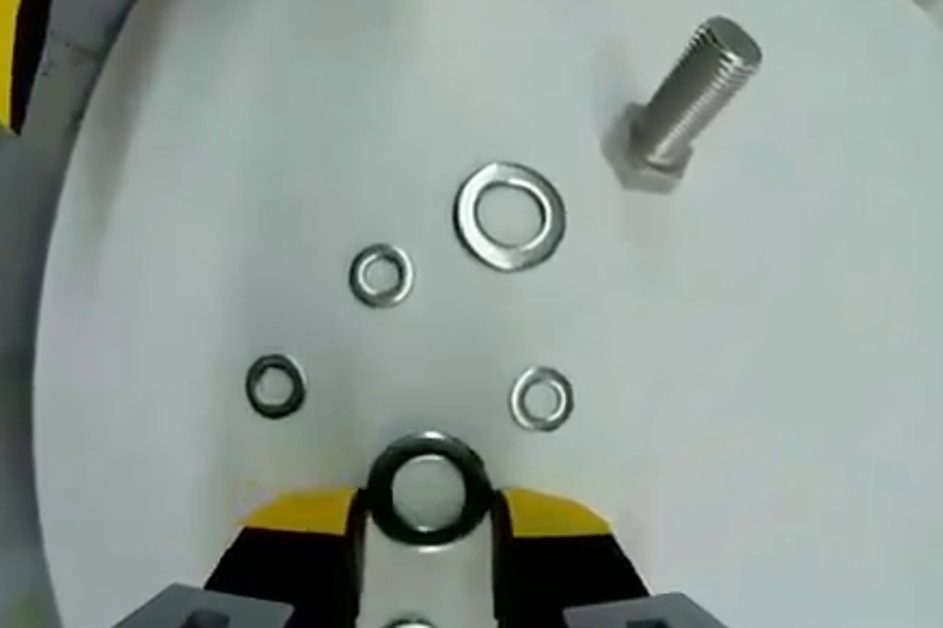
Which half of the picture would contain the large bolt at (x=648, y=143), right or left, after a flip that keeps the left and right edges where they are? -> right
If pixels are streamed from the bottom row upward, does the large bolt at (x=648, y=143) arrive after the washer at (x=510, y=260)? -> yes
